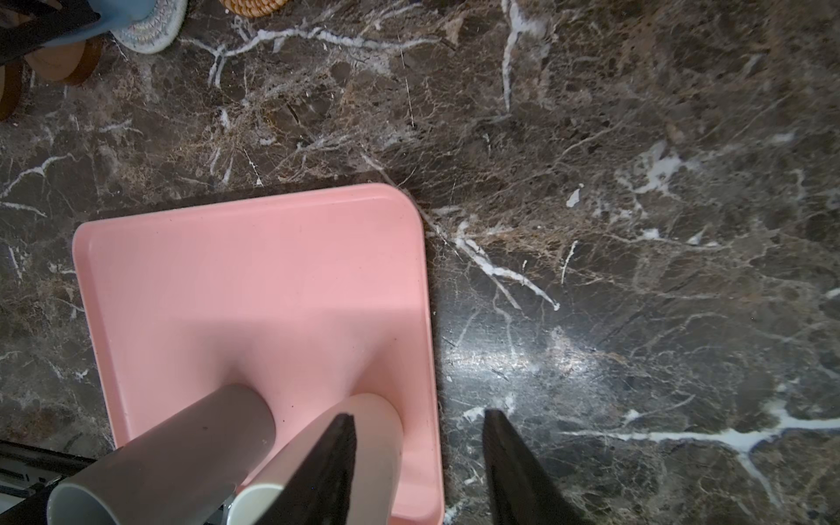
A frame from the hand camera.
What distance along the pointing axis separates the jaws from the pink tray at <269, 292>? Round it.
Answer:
Around 6 inches
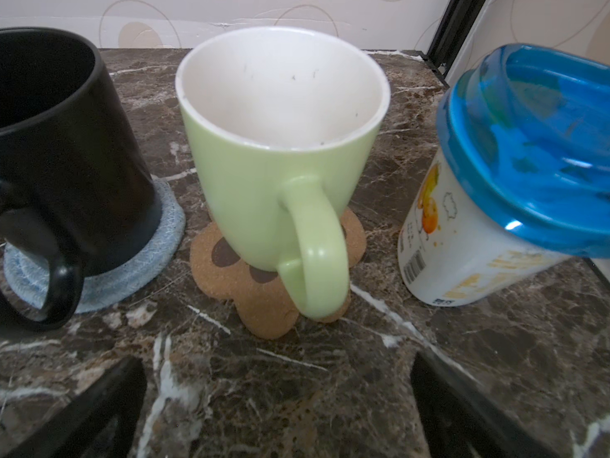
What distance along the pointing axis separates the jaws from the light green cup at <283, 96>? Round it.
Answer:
Around 4 inches
